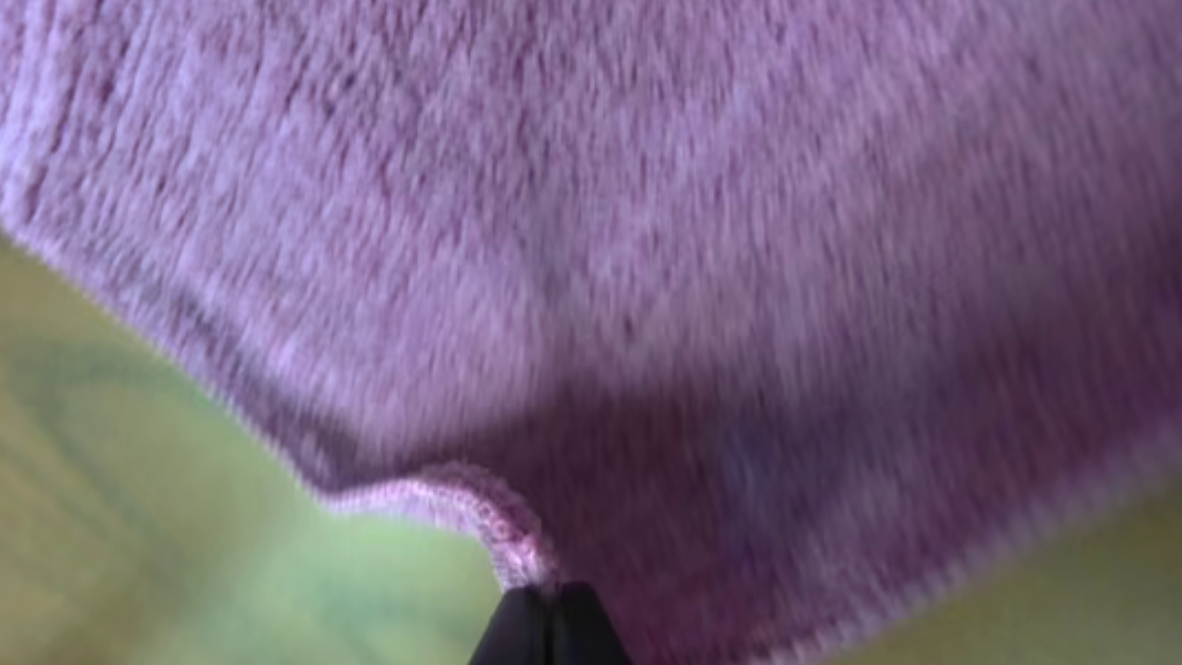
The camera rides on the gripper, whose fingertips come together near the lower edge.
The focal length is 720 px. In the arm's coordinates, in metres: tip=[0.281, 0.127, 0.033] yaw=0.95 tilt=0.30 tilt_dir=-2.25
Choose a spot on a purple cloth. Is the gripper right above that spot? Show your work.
Purple cloth: at (710, 283)
Spot straight below the gripper: (600, 488)
Offset right in the picture ≈ 0.016 m
Offset up in the picture ≈ 0.038 m
Picture right, in the arm's axes = (cos(yaw), sin(yaw)) = (cos(0.95), sin(0.95)) = (0.582, 0.813)
Picture up, in the arm's axes = (-sin(yaw), cos(yaw)) = (-0.813, 0.582)
Move = offset right × picture right + offset up × picture up = 0.016 × (0.582, 0.813) + 0.038 × (-0.813, 0.582) = (-0.022, 0.035) m
New position = tip + move = (0.281, 0.127) + (-0.022, 0.035) = (0.259, 0.162) m
Length of the move = √((-0.022)² + 0.035²) = 0.041 m
Lined up (within 0.02 m)? 0.041 ≥ 0.02, so no
